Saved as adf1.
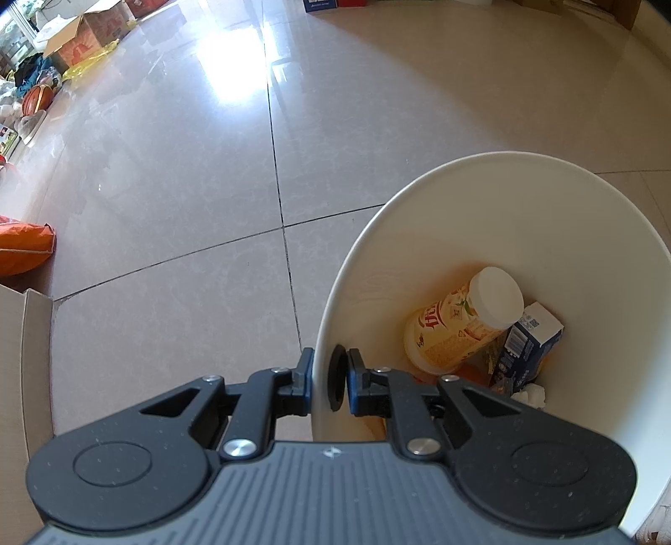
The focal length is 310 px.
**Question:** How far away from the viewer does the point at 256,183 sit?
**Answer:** approximately 49.4 centimeters

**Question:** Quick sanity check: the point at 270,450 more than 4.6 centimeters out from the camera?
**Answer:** yes

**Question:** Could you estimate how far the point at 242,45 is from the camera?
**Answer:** approximately 67.1 centimeters

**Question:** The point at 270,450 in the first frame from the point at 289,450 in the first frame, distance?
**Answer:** approximately 0.5 centimeters

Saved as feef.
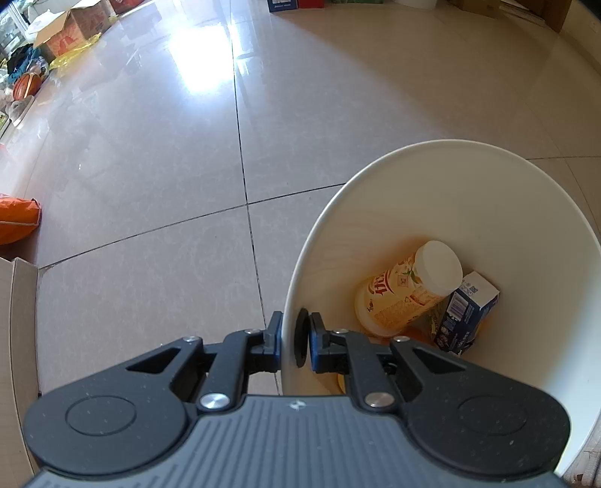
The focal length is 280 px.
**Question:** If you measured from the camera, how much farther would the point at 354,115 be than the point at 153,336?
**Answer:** approximately 12.0 centimeters

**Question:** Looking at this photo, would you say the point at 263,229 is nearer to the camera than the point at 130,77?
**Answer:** yes

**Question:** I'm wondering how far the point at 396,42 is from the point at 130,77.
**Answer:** approximately 82.4 centimeters

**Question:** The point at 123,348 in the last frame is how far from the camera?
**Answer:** approximately 38.8 centimeters

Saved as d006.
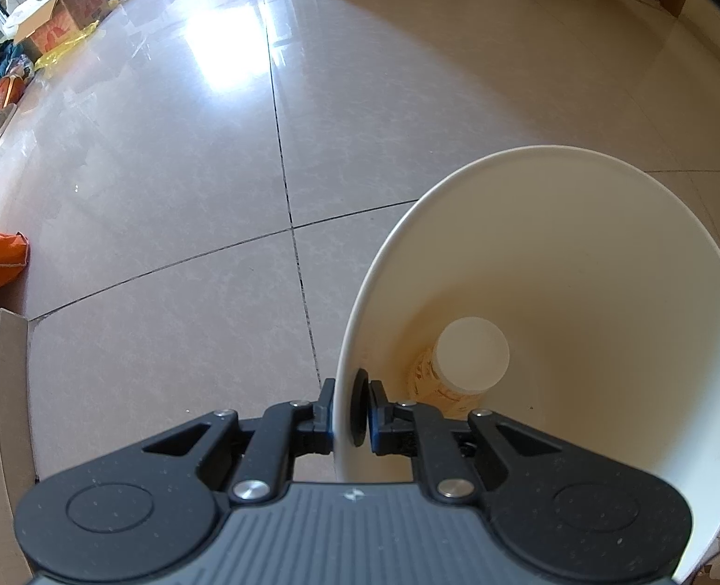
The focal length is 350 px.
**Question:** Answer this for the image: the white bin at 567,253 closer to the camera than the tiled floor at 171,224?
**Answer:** yes

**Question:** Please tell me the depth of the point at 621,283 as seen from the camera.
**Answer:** approximately 18.0 centimeters

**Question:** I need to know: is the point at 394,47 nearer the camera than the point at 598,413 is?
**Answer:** no

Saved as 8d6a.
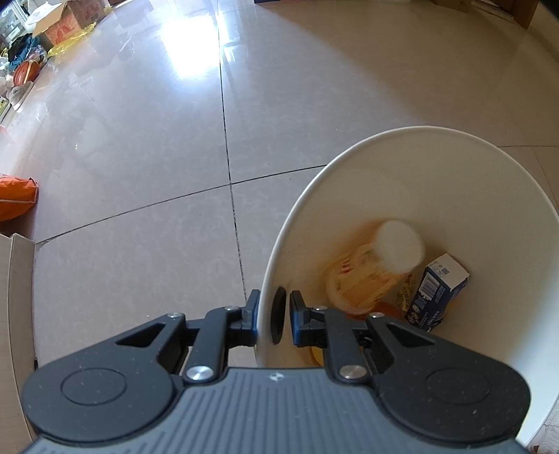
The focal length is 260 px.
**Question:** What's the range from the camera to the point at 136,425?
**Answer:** approximately 4.1 centimeters

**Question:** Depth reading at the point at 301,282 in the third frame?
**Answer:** approximately 41.1 centimeters

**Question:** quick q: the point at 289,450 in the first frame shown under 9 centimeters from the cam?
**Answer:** yes

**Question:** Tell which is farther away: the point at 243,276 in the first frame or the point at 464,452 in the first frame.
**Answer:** the point at 243,276 in the first frame

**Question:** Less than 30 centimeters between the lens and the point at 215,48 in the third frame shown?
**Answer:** no

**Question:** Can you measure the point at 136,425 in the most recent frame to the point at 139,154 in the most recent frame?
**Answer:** approximately 56.5 centimeters

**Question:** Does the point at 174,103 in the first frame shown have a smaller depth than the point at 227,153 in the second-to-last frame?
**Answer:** no

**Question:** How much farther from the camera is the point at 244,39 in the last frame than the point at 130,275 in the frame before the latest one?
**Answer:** 14.9 centimeters

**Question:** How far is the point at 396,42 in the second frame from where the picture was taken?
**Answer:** approximately 60.2 centimeters

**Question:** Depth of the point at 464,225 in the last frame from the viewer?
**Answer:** approximately 18.6 centimeters

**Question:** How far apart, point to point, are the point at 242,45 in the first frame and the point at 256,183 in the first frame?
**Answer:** approximately 54.7 centimeters

